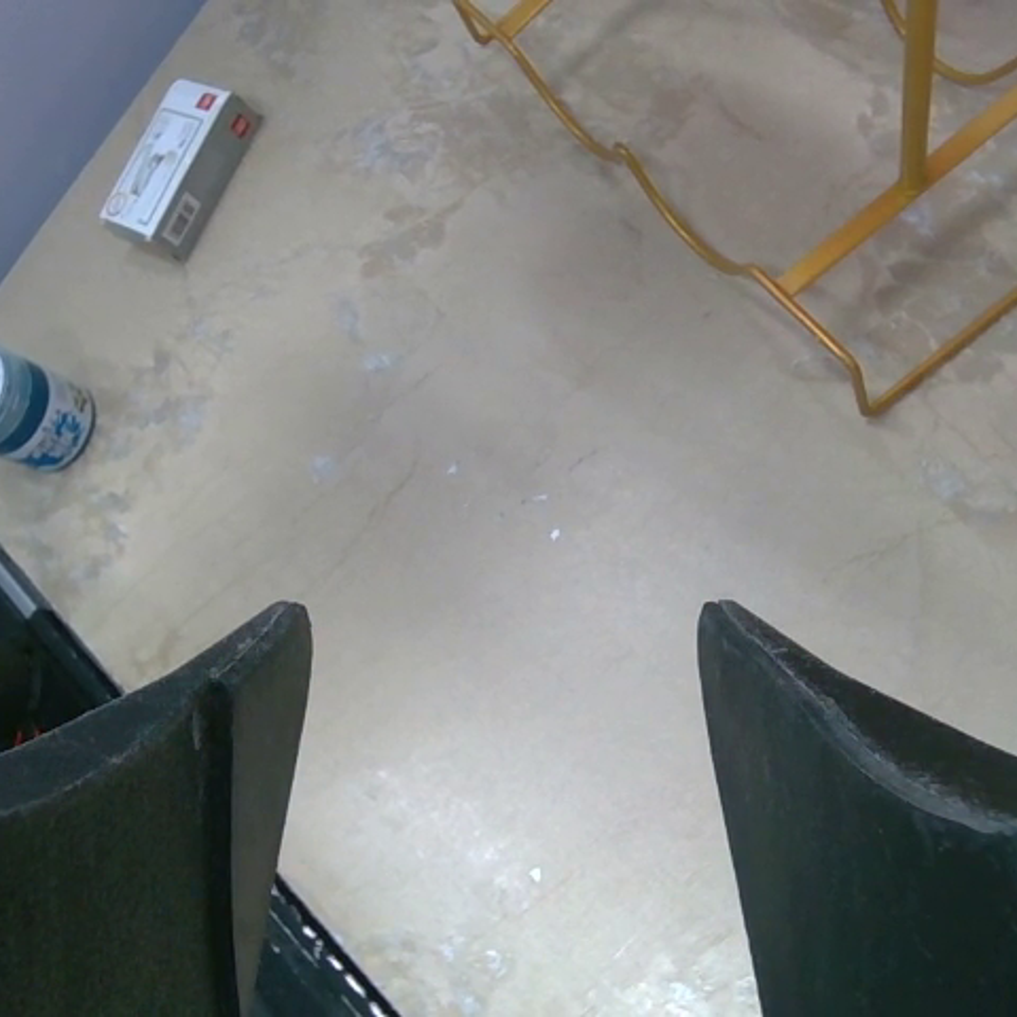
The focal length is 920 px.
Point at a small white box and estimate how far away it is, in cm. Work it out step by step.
Location: (187, 157)
Opposite edges: (140, 242), (223, 89)
Size in pixels = √((223 − 140)² + (242 − 89)²) = 174 px
True size ≈ 11.3 cm
Depth = focal length × true size ÷ size in pixels = 920 × 11.3 ÷ 174 = 59.7 cm
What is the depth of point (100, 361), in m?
0.62
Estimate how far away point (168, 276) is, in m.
0.62
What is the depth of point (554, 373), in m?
0.50
